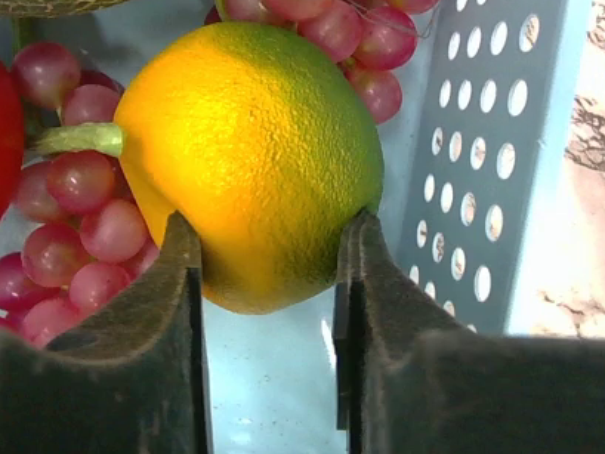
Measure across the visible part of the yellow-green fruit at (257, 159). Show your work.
Real size ~ 6.0 cm
Edges: (152, 233), (354, 93)
Size in the image = sqrt((354 - 152)**2 + (233 - 93)**2) = 246 px
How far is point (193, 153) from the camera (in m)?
0.124
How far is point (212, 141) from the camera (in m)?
0.123
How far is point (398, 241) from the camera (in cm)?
11.8
